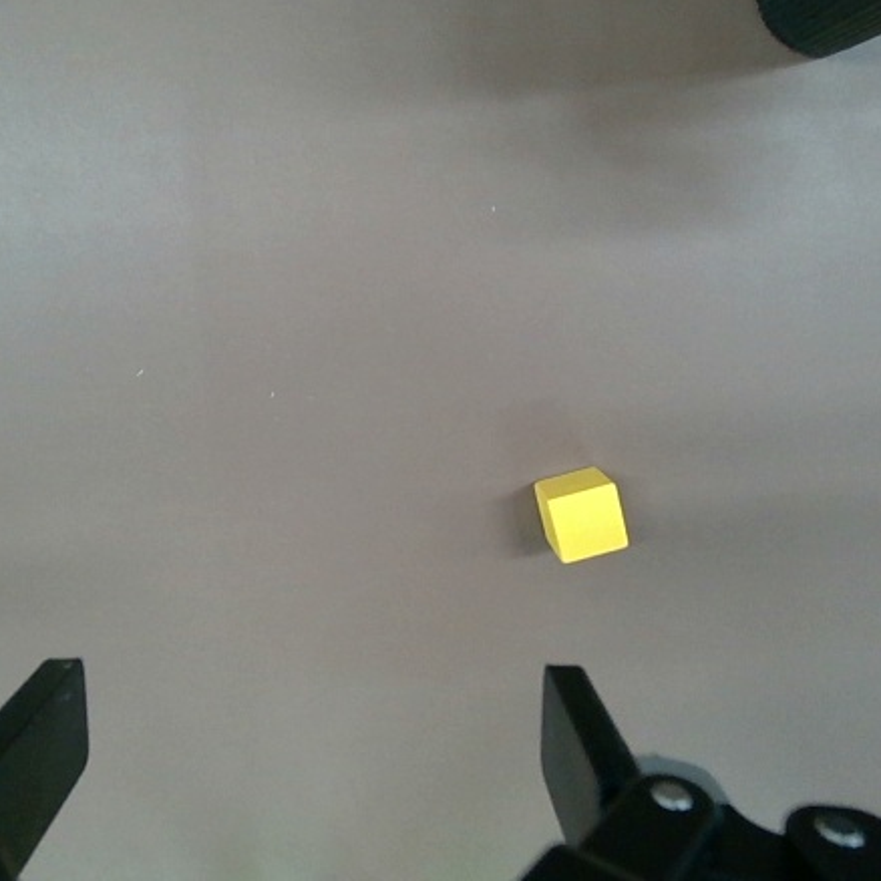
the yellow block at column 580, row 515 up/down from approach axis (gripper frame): down: 6 cm
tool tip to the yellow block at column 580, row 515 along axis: 37 cm
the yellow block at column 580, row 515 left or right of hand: right
